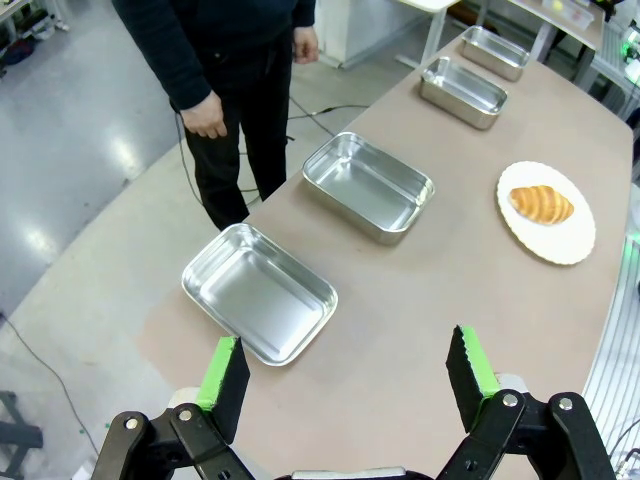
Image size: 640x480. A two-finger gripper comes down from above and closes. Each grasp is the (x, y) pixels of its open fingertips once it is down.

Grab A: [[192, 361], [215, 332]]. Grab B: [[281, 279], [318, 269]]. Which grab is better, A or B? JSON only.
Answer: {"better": "B", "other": "misses"}

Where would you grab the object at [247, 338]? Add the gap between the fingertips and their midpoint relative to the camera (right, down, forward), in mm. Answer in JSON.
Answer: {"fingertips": [[276, 278], [299, 252]], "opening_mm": 50, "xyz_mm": [-44, 27, 497]}

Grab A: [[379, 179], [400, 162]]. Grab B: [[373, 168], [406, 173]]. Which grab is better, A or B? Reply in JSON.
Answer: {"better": "A", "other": "slips"}

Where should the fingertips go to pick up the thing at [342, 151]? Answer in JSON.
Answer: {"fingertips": [[399, 217], [421, 234]]}

